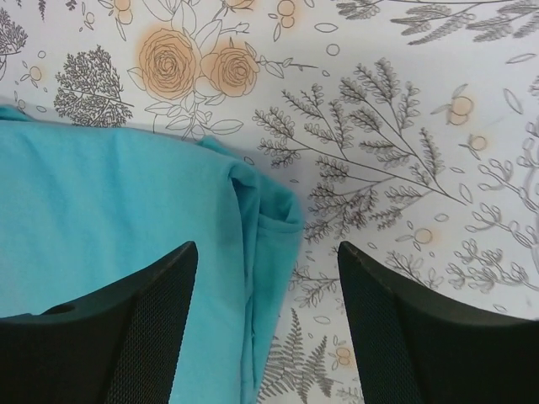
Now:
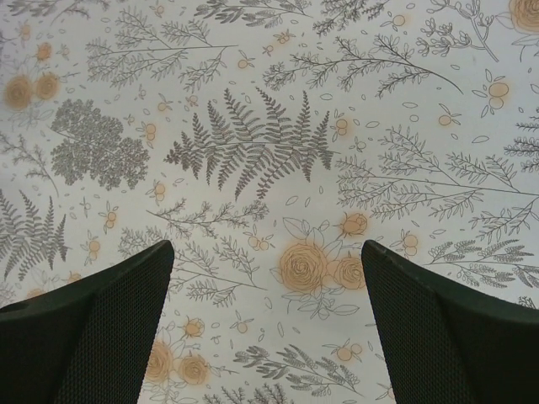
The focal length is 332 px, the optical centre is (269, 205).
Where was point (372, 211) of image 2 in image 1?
out of view
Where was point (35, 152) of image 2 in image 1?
out of view
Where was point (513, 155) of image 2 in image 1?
out of view
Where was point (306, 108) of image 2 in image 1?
[297, 330]
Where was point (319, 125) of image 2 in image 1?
[315, 350]
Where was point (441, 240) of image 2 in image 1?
out of view
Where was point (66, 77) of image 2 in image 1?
out of view
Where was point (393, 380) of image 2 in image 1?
on the gripper
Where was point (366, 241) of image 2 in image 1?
on the gripper
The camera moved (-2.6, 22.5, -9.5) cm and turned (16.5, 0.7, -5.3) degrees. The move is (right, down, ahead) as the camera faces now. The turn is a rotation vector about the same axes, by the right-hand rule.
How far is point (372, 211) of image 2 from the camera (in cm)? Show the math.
Match in image 1: out of view, so can't triangulate
Depth ~ 26.6 cm
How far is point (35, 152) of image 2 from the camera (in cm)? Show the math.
Match in image 1: out of view, so can't triangulate
Depth ~ 35.7 cm
